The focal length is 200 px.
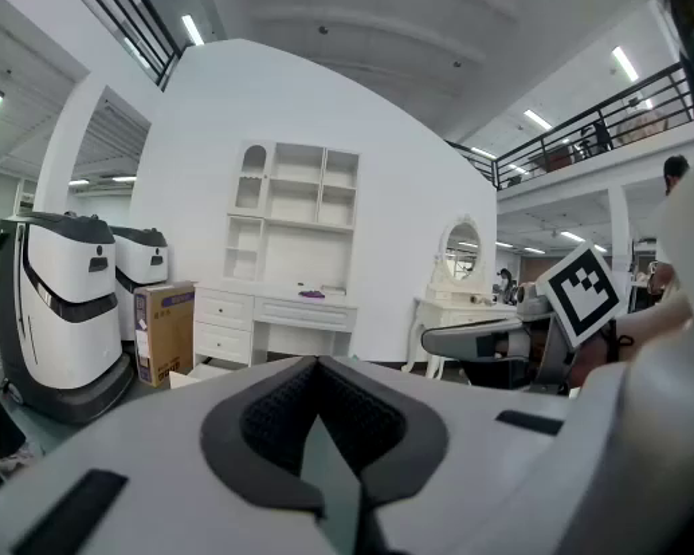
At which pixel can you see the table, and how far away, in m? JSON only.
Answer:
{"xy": [286, 311], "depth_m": 1.107}

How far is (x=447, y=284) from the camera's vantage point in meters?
1.898

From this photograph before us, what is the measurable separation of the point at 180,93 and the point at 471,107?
16.891ft

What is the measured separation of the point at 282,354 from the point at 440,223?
6.362 feet

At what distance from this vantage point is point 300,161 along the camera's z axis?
61.81 inches

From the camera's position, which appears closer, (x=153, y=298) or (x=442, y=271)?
(x=153, y=298)

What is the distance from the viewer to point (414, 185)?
5.921 feet

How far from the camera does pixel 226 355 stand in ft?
3.495

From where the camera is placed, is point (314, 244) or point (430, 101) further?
point (430, 101)

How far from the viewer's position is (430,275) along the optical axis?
1.915m

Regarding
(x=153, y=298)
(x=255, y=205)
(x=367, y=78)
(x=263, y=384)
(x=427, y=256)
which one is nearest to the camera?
(x=263, y=384)

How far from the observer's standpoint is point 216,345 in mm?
1048

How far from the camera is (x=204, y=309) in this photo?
1017mm

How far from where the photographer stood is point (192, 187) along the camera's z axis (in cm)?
140.0

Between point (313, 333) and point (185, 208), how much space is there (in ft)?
5.362

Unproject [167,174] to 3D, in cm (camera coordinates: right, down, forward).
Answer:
(-169.1, -97.5, 132.9)

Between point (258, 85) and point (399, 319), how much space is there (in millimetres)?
2730

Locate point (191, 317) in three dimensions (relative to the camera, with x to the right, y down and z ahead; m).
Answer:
(-1.214, 0.340, 1.315)
